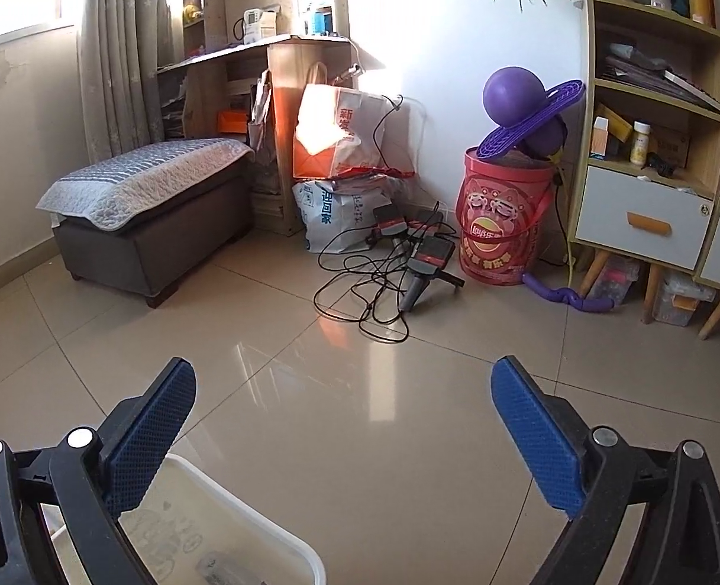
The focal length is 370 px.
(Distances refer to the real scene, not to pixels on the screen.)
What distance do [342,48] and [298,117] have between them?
12.69 inches

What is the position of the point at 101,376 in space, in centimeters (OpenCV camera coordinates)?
(-62.1, 22.0, 70.8)

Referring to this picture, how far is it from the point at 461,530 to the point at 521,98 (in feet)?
2.893

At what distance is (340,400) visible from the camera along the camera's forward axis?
691 mm

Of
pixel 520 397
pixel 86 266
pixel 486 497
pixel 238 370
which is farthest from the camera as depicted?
pixel 86 266

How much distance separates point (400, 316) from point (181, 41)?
178.6 cm

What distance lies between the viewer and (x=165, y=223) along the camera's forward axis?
2.949ft

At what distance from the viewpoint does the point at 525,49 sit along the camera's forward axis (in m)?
0.808

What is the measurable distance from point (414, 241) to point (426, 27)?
69.6 centimetres

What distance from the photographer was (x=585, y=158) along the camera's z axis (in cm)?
66.5

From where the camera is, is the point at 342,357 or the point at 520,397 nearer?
the point at 520,397

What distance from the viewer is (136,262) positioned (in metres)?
0.851

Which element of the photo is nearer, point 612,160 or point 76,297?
point 612,160

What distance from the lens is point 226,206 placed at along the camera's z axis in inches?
45.55

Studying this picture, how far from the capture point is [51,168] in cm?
112.8

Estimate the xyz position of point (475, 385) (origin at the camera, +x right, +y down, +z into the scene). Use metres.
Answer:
(0.236, 0.192, 0.704)

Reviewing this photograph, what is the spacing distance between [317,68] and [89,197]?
886 millimetres

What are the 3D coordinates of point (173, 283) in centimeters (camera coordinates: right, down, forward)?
(-56.6, -2.0, 101.1)

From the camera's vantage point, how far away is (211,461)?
0.563 meters

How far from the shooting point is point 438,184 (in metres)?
1.189

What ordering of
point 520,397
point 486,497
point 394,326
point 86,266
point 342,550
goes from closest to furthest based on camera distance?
point 520,397 < point 342,550 < point 486,497 < point 394,326 < point 86,266

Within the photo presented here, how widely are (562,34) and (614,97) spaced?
29.1 centimetres

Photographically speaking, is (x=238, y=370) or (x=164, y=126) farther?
(x=164, y=126)
